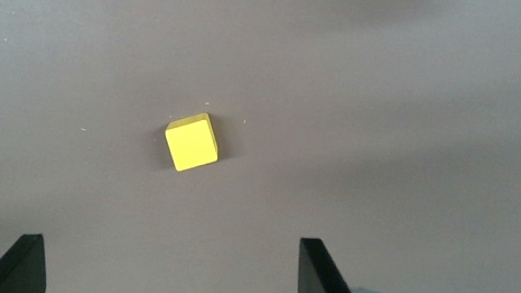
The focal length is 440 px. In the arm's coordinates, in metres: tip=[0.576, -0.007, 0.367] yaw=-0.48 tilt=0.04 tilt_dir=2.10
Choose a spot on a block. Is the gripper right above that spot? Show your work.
Block: at (192, 142)
Spot straight below the gripper: (202, 115)
Offset right in the picture ≈ -0.012 m
Offset up in the picture ≈ -0.027 m
Picture right, in the arm's axes = (cos(yaw), sin(yaw)) = (cos(-0.48), sin(-0.48)) = (0.887, -0.462)
Picture up, in the arm's axes = (-sin(yaw), cos(yaw)) = (0.462, 0.887)
Move = offset right × picture right + offset up × picture up = -0.012 × (0.887, -0.462) + (-0.027) × (0.462, 0.887) = (-0.023, -0.018) m
Target = tip + move = (0.576, -0.007) + (-0.023, -0.018) = (0.553, -0.025) m
Length of the move = √((-0.023)² + (-0.018)²) = 0.029 m
Lined up (within 0.02 m)? 0.029 ≥ 0.02, so no
